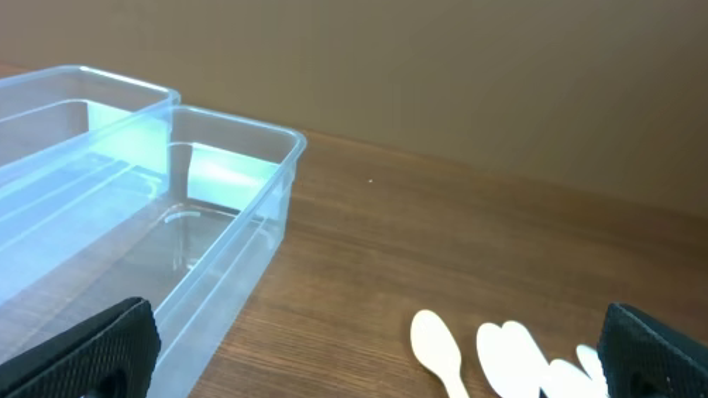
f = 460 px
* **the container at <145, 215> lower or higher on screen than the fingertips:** higher
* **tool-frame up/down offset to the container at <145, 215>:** 0.148 m down
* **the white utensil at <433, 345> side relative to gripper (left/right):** right
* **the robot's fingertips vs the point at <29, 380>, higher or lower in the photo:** higher
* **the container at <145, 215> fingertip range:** 0.377 m
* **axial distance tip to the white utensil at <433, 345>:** 0.173 m
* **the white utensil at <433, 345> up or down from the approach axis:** down
